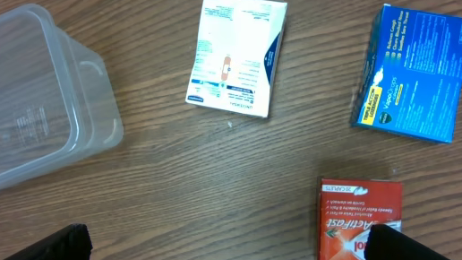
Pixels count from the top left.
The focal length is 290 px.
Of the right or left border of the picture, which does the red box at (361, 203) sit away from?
left
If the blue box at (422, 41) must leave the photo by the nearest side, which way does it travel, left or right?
right
